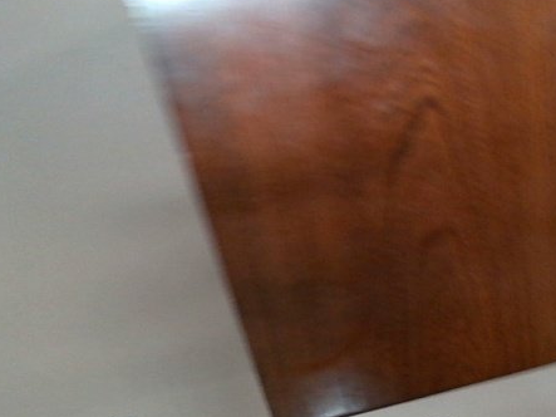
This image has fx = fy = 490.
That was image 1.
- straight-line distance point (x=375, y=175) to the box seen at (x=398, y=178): 0.015 m
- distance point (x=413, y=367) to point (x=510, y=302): 0.088 m
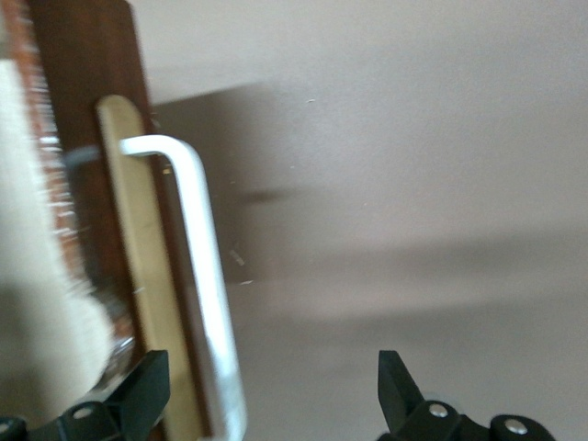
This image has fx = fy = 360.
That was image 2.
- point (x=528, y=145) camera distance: 0.271 m
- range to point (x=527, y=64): 0.263 m
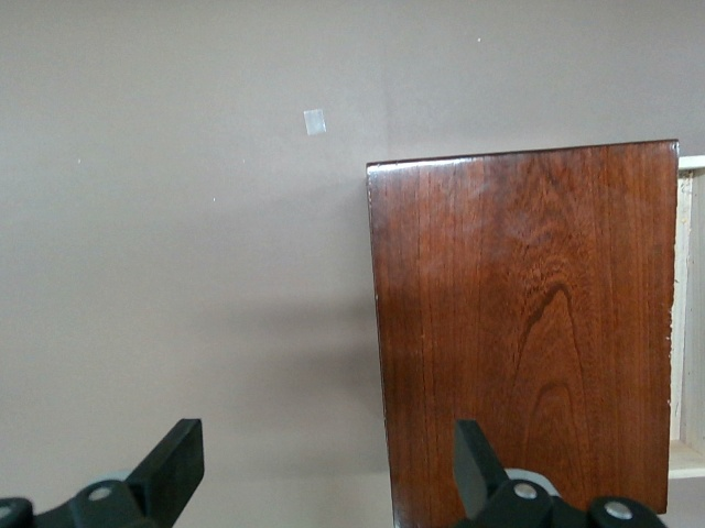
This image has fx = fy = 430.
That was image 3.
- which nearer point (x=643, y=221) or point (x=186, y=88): Point (x=643, y=221)
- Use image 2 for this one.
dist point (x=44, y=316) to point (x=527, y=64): 0.349 m
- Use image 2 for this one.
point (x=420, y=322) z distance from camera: 0.303 m
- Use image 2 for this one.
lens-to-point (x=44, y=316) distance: 0.170 m
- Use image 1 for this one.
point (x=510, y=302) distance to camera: 0.349 m
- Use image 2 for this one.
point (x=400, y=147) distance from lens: 0.286 m
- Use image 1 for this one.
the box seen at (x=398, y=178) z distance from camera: 0.319 m
